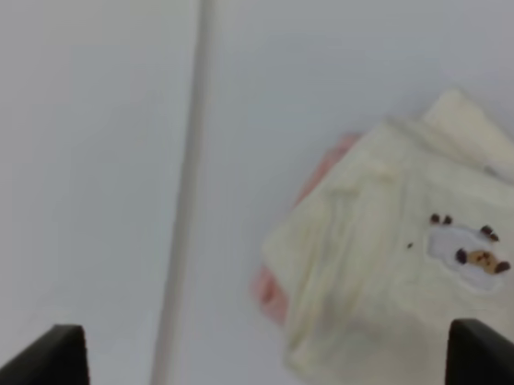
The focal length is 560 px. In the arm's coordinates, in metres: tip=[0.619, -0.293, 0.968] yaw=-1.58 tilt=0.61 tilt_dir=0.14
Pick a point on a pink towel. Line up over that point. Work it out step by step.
Pink towel: pixel (273, 301)
Where the gripper would land: (280, 335)
Offset right in the image ≈ -0.003 m
Offset up in the image ≈ 0.019 m
Image right, in the arm's axes = (cos(yaw), sin(yaw)) = (cos(-1.58), sin(-1.58)) = (-0.009, -1.000)
Image up, in the arm's axes = (-sin(yaw), cos(yaw)) = (1.000, -0.009)
Move = offset right × image right + offset up × image up = -0.003 × (-0.009, -1.000) + 0.019 × (1.000, -0.009) = (0.019, 0.003) m
Goal = tip + move = (0.619, -0.293) + (0.019, 0.003) = (0.638, -0.290) m
Length of the move = √(0.019² + 0.003²) = 0.019 m
Lined up already (within 0.02 m)? 0.019 < 0.02, so yes
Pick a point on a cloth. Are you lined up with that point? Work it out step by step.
Cloth: pixel (412, 239)
Where the gripper would land: (280, 335)
Offset right in the image ≈ 0.067 m
Offset up in the image ≈ 0.046 m
Image right, in the arm's axes = (cos(yaw), sin(yaw)) = (cos(-1.58), sin(-1.58)) = (-0.009, -1.000)
Image up, in the arm's axes = (-sin(yaw), cos(yaw)) = (1.000, -0.009)
Move = offset right × image right + offset up × image up = 0.067 × (-0.009, -1.000) + 0.046 × (1.000, -0.009) = (0.045, -0.067) m
Goal = tip + move = (0.619, -0.293) + (0.045, -0.067) = (0.664, -0.360) m
Length of the move = √(0.045² + (-0.067)²) = 0.081 m
Lined up (within 0.02 m)? 0.081 ≥ 0.02, so no
